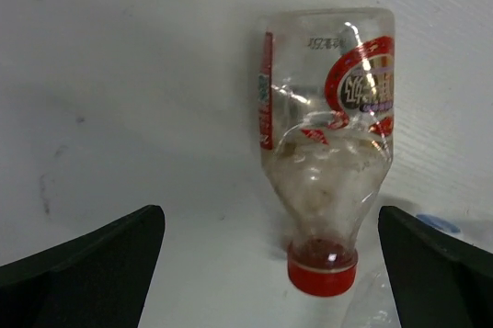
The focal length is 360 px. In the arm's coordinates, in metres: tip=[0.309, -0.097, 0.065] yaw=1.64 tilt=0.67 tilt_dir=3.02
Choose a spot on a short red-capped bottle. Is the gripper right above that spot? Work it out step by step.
Short red-capped bottle: at (327, 161)
Spot straight below the gripper: (258, 177)
Offset right in the picture ≈ 0.032 m
Offset up in the picture ≈ 0.016 m
Picture right, in the arm's axes = (cos(yaw), sin(yaw)) = (cos(1.64), sin(1.64)) = (-0.069, 0.998)
Picture up, in the arm's axes = (-sin(yaw), cos(yaw)) = (-0.998, -0.069)
Move = offset right × picture right + offset up × picture up = 0.032 × (-0.069, 0.998) + 0.016 × (-0.998, -0.069) = (-0.018, 0.031) m
Target = tip + move = (0.309, -0.097) + (-0.018, 0.031) = (0.291, -0.066) m
Length of the move = √((-0.018)² + 0.031²) = 0.036 m
Lined up (within 0.02 m)? 0.036 ≥ 0.02, so no
